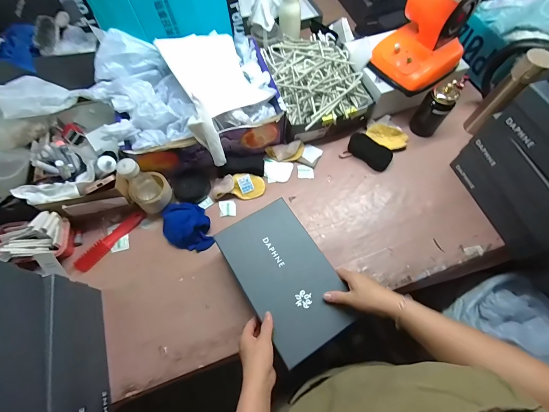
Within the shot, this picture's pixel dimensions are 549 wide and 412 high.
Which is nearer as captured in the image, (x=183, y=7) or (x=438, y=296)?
(x=183, y=7)

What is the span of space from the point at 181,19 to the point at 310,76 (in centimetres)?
35.8

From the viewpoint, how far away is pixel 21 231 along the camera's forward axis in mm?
647

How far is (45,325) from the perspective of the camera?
0.434m

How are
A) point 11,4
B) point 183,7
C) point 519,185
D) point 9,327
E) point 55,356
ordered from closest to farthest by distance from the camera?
point 9,327 < point 55,356 < point 519,185 < point 183,7 < point 11,4

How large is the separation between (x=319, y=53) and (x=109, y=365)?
37.03 inches

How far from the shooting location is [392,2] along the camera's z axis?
37.28 inches

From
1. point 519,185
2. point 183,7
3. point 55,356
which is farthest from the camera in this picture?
point 183,7

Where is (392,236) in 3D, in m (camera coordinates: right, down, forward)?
(0.303, 0.078, 0.713)

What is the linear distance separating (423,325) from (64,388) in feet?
1.825

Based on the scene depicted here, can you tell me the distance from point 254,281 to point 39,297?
357mm

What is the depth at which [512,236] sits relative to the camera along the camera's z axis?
0.644 m

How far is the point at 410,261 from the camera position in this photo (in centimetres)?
66.9

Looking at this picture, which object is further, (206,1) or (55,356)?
(206,1)

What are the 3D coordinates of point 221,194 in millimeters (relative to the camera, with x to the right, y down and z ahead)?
(-139, -29, 719)

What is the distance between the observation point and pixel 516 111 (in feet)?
1.835

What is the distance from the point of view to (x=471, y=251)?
2.216 ft

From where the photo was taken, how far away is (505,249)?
0.681m

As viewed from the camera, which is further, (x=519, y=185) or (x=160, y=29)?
(x=160, y=29)

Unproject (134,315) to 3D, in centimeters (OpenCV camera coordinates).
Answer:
(-31.6, 24.6, 62.0)

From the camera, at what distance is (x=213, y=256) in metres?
0.672

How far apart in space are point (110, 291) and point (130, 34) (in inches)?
24.60
